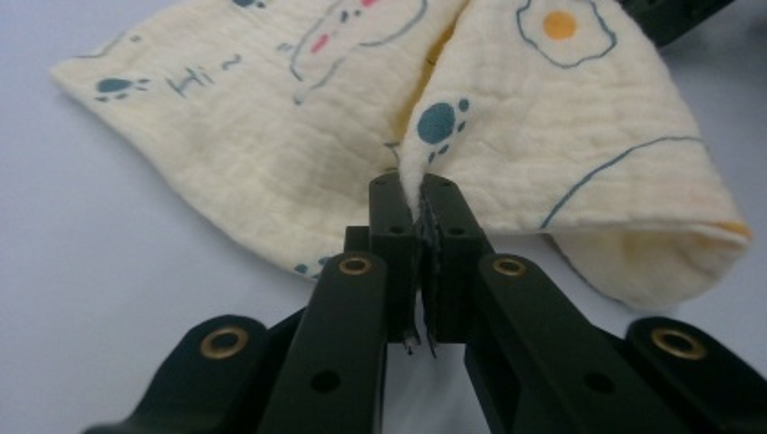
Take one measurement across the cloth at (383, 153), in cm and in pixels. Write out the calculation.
Real size ≈ 15.1 cm
Endpoints: (143, 153), (706, 153)
Apparent size = 706 − 143 = 563 px
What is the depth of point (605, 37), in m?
0.095
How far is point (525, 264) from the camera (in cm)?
7.4
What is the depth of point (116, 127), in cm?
12.8
